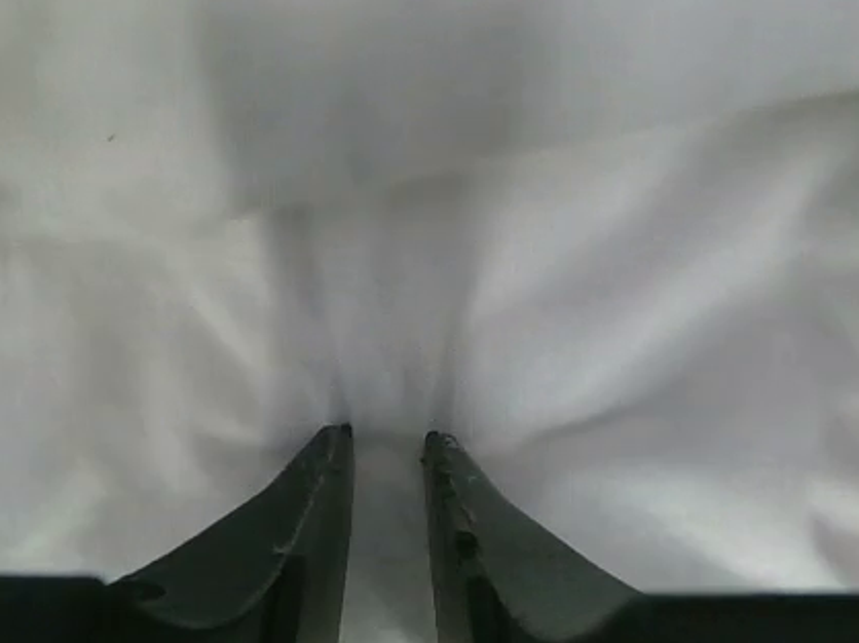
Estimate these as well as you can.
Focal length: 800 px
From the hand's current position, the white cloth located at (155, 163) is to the left.
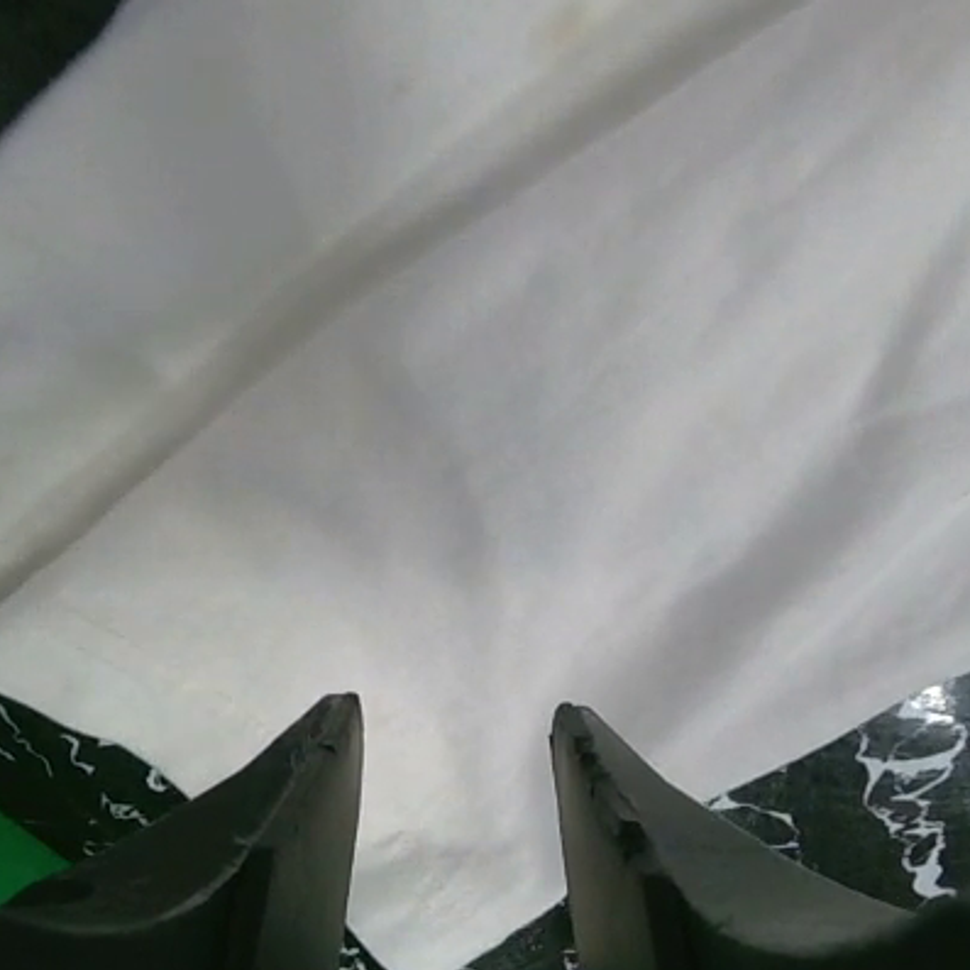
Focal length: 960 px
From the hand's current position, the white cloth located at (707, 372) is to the right.
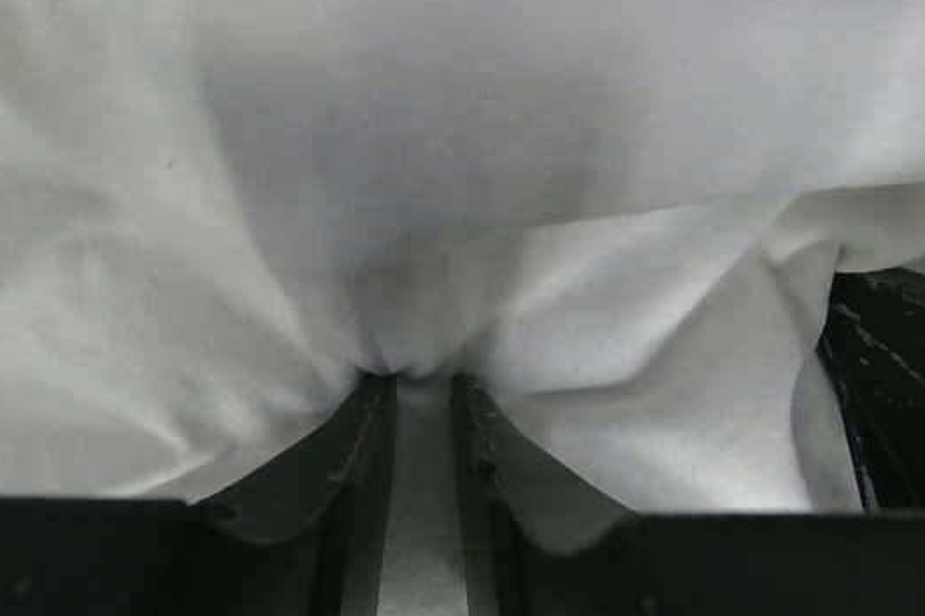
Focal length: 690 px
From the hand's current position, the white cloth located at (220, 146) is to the left.
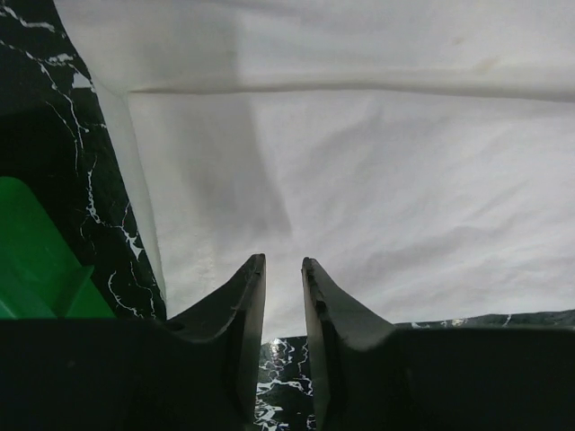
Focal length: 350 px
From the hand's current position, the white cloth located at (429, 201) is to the right.
